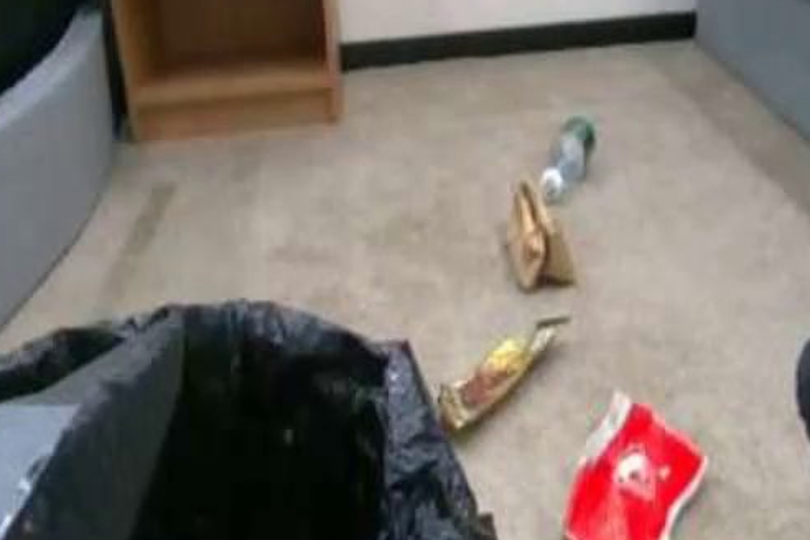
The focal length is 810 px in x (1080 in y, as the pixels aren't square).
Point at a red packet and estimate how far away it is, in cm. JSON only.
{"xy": [639, 473], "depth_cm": 67.2}
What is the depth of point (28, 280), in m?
1.075
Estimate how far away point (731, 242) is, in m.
1.091
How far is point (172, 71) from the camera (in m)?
1.624
